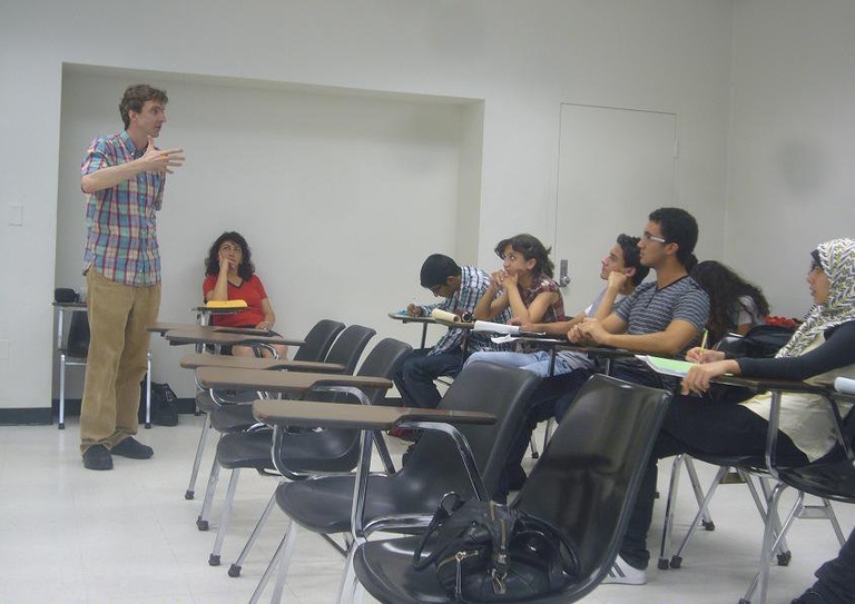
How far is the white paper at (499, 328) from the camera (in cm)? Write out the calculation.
Edges: (473, 325), (520, 332)
Actual size ≈ 18.6 cm
Size in pixels = sqrt((520 - 473)^2 + (332 - 325)^2) = 48 px
Focal length ≈ 920 px
Depth = focal length * actual size / size in pixels = 920 * 18.6 / 48 = 356.5 cm
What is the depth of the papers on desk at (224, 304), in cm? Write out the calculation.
Edges: (205, 304), (247, 304)
Actual size ≈ 22.8 cm
Size in pixels = 247 - 205 = 42 px
Depth = focal length * actual size / size in pixels = 920 * 22.8 / 42 = 499.4 cm
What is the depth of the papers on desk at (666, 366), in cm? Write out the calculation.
Edges: (634, 357), (691, 366)
Actual size ≈ 16.8 cm
Size in pixels = sqrt((691 - 634)^2 + (366 - 357)^2) = 58 px
Depth = focal length * actual size / size in pixels = 920 * 16.8 / 58 = 266.5 cm
